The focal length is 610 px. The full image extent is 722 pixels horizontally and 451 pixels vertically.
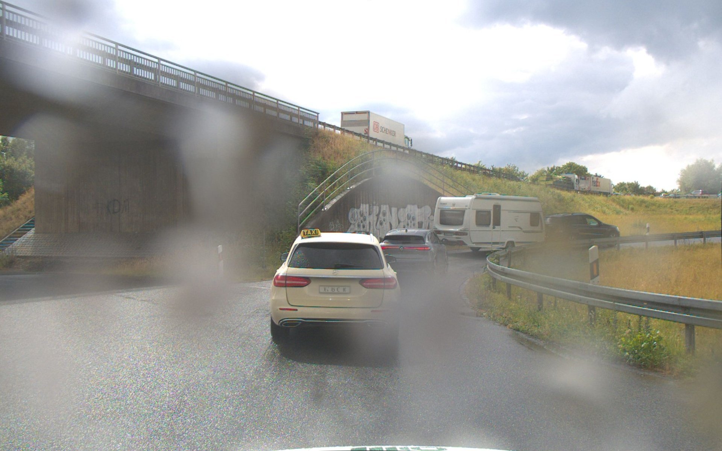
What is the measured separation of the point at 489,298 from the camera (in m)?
13.1

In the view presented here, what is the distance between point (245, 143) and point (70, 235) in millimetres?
9864

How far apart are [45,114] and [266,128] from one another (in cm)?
1110

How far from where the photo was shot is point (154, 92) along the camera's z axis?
906 inches

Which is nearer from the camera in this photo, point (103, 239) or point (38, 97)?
point (38, 97)

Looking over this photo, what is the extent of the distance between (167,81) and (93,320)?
52.6 feet

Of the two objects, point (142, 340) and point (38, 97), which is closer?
point (142, 340)

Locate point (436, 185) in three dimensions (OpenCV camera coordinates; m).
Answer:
(4.63, -2.32, 40.24)

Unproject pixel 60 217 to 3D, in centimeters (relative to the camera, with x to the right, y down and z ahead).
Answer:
(-1553, -24, 3077)

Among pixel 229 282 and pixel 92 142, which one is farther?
pixel 92 142

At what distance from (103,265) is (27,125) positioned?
251 inches

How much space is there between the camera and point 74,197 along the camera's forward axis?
3033 centimetres

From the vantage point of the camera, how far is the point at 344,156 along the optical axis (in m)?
32.3

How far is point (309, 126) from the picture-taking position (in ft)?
114

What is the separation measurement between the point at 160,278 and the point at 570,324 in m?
14.7

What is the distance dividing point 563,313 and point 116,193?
24709 millimetres

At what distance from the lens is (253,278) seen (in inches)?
740

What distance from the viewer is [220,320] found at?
10319 mm

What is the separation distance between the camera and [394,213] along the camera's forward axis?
30884mm

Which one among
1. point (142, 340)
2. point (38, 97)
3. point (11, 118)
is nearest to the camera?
point (142, 340)

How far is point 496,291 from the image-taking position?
584 inches

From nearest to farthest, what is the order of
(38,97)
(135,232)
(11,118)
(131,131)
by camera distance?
1. (38,97)
2. (11,118)
3. (131,131)
4. (135,232)

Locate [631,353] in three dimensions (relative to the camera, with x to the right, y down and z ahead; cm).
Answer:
(314, 149, 719)
